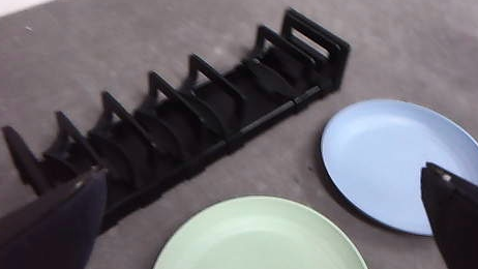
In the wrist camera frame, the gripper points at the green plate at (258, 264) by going down.
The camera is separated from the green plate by 0.459 meters.
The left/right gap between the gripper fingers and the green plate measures 0.006 meters to the left.
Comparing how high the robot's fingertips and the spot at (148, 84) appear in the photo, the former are lower.
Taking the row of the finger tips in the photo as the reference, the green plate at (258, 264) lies below it.
